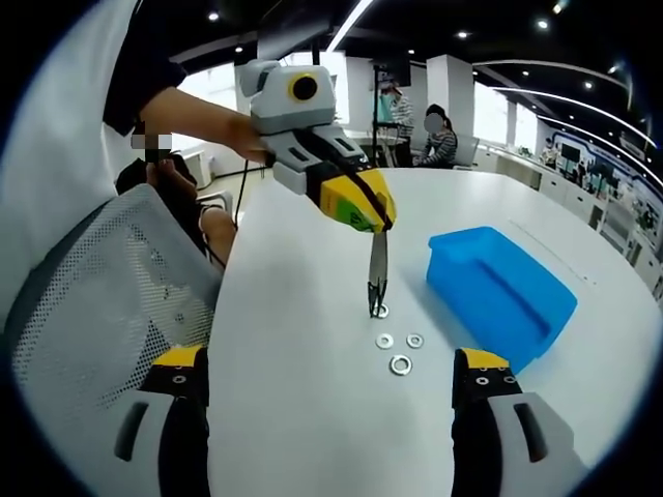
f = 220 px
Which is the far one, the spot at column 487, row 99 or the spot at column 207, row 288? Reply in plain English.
The spot at column 487, row 99, I'd say.
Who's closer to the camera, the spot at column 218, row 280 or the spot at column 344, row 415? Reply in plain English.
Going with the spot at column 344, row 415.
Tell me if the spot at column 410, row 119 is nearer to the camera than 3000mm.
yes
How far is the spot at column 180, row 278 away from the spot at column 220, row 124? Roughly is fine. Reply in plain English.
I'd say 184mm.
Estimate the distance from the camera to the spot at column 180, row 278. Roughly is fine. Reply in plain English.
212mm, roughly.
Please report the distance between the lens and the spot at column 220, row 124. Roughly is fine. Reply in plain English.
195mm.
